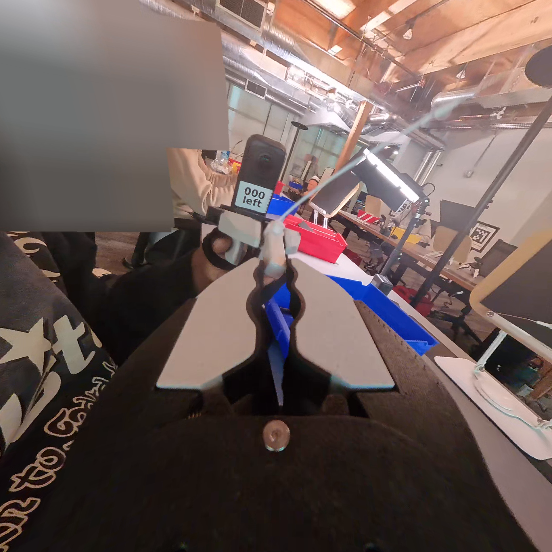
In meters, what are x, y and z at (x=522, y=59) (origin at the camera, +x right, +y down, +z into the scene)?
(2.945, -2.588, 2.766)

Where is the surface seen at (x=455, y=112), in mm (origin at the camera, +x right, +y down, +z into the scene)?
(3158, -2880, 4080)

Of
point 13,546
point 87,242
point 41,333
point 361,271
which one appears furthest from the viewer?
point 361,271

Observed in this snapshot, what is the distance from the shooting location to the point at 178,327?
81mm

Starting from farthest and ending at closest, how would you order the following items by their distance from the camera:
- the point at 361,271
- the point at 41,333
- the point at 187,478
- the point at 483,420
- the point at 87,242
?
the point at 361,271, the point at 483,420, the point at 87,242, the point at 41,333, the point at 187,478

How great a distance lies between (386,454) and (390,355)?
3.1cm

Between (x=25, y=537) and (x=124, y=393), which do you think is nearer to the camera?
(x=124, y=393)

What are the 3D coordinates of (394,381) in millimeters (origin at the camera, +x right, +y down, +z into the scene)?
(33, 30, 65)

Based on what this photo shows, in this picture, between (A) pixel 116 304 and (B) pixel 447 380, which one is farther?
(B) pixel 447 380

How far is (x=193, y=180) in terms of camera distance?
90.2 cm

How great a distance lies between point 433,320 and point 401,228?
115.9cm

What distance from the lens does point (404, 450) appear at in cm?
4.8

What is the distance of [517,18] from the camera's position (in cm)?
266.8

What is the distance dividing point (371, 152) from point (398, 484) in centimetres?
101.9

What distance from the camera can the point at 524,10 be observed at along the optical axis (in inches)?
102.83

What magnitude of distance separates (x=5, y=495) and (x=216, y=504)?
26.9 centimetres

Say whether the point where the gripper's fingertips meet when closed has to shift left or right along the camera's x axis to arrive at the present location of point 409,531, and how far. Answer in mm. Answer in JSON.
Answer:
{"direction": "right", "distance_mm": 22}

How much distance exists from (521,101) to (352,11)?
281.3 centimetres

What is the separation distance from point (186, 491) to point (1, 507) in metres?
0.263

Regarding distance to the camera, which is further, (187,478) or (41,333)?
(41,333)

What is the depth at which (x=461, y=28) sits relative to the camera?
10.633 feet

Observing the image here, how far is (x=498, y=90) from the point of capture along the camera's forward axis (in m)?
2.909

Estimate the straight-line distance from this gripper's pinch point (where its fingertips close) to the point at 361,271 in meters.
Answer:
1.002

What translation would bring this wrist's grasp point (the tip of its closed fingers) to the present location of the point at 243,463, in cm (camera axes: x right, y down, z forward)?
(-0.6, 4.5, -9.9)

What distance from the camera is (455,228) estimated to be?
6.230 ft

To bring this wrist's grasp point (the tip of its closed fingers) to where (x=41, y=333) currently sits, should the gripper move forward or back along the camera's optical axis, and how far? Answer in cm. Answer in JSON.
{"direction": "forward", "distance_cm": 7.2}

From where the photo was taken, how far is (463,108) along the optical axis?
3.909m
